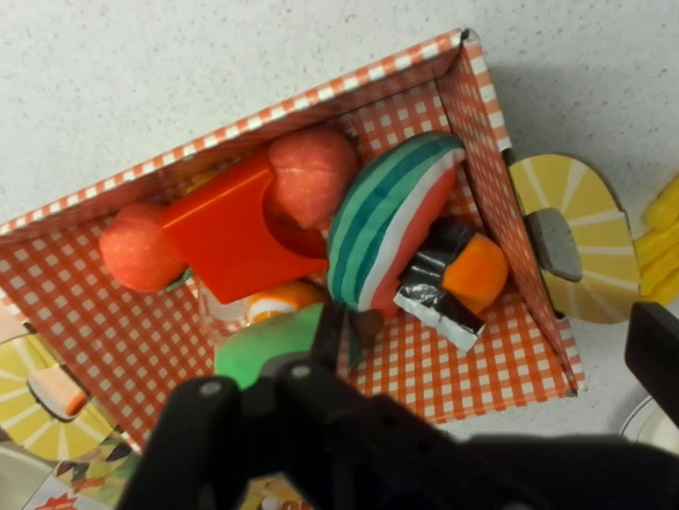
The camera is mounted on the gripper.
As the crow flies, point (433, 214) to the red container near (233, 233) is 11cm.
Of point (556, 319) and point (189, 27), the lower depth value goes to point (556, 319).
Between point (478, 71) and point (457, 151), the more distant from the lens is point (457, 151).
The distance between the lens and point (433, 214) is 27cm.
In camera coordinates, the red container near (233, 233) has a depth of 28cm.
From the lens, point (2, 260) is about 29cm away.
